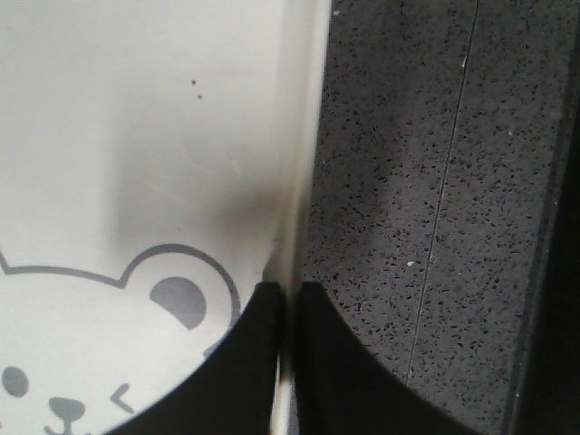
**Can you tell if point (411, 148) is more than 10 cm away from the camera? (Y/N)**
Y

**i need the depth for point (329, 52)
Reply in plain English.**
Maybe 25 cm.

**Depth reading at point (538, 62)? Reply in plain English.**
Its depth is about 25 cm.

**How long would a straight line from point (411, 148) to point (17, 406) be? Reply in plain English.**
That's roughly 21 cm.

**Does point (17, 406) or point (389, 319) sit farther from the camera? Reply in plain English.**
Point (389, 319) is farther.

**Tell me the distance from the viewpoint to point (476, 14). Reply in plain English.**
It's roughly 25 cm from the lens.

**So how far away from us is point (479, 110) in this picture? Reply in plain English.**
It's about 25 cm away.

